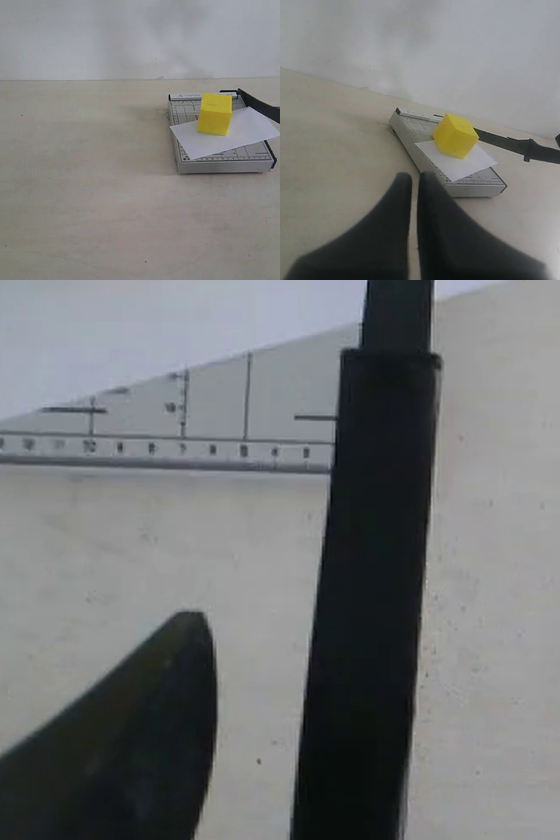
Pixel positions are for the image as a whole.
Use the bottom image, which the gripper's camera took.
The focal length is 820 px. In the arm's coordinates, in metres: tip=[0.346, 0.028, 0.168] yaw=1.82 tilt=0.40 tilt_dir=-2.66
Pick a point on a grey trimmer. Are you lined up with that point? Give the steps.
Grey trimmer: at (119, 423)
Where the gripper would land: (437, 554)
Error right in the image ≈ -0.104 m
Error up in the image ≈ 0.043 m
Image right, in the arm's axes = (cos(yaw), sin(yaw)) = (cos(1.82), sin(1.82)) = (-0.247, 0.969)
Image up, in the arm's axes = (-sin(yaw), cos(yaw)) = (-0.969, -0.247)
Move = error right * image right + error up * image up = -0.104 * (-0.247, 0.969) + 0.043 * (-0.969, -0.247) = (-0.016, -0.111) m
New position = tip + move = (0.346, 0.028) + (-0.016, -0.111) = (0.330, -0.083) m
Distance to move = sqrt((-0.016)^2 + (-0.111)^2) = 0.112 m
Lined up (within 0.02 m)? 0.112 >= 0.02, so no
